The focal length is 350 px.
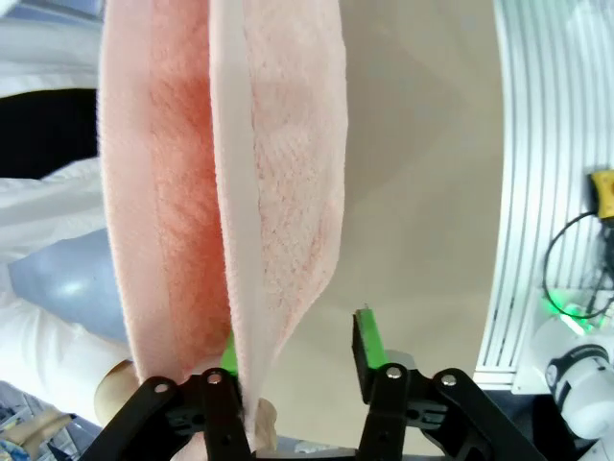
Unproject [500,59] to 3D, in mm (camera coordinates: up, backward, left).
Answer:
(241, -376, -265)

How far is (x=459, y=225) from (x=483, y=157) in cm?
9.8

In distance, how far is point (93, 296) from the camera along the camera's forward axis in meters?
1.922

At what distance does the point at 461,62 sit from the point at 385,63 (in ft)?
0.349

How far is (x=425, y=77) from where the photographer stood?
16.22 inches

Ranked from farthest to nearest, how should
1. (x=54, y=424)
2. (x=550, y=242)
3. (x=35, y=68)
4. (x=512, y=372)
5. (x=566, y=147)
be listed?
(x=54, y=424), (x=512, y=372), (x=550, y=242), (x=566, y=147), (x=35, y=68)

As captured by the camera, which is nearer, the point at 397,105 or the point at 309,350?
the point at 397,105

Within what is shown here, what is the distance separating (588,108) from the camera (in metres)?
0.450

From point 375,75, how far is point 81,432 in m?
3.694

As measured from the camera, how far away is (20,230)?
388mm

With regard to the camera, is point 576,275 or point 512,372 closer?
point 576,275

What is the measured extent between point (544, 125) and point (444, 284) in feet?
1.138

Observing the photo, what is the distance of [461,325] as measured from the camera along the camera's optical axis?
47.0 centimetres

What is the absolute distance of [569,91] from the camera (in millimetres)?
456

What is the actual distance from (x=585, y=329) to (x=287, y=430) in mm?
595

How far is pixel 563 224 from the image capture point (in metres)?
0.513

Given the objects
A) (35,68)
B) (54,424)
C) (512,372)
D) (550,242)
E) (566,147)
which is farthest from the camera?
(54,424)

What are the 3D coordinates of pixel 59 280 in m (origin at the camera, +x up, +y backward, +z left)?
(-0.313, -2.015, 1.735)

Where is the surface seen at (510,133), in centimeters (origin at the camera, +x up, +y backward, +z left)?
(18.0, -51.2, -35.8)

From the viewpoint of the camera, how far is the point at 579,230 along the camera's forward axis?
50.4 centimetres

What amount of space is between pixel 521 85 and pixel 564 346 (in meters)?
0.460

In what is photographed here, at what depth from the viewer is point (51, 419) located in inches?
72.95

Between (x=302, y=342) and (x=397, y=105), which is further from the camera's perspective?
(x=302, y=342)
